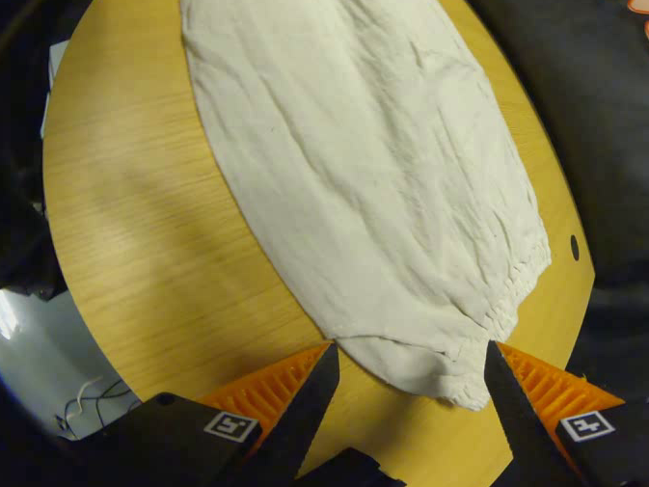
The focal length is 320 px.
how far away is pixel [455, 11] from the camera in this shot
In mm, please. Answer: 368 millimeters.
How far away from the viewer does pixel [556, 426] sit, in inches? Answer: Pixel [556, 426] sits about 2.3 inches away.
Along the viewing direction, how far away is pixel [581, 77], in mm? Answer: Its depth is about 343 millimeters.
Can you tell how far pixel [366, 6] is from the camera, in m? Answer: Around 0.187 meters.
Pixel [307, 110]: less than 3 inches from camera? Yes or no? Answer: no
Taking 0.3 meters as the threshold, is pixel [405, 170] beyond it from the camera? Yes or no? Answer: no
